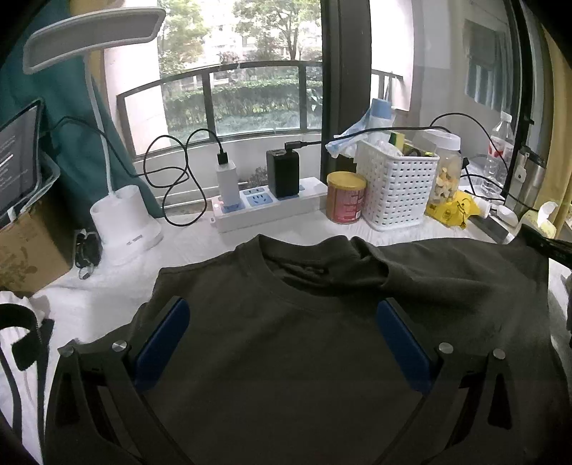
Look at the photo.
How far back from the lens is the spot at [456, 180]? 0.263 metres
How far back from the lens is the spot at [344, 313]? 0.190 metres
How far back from the lens is the spot at [392, 149]? 0.236 metres
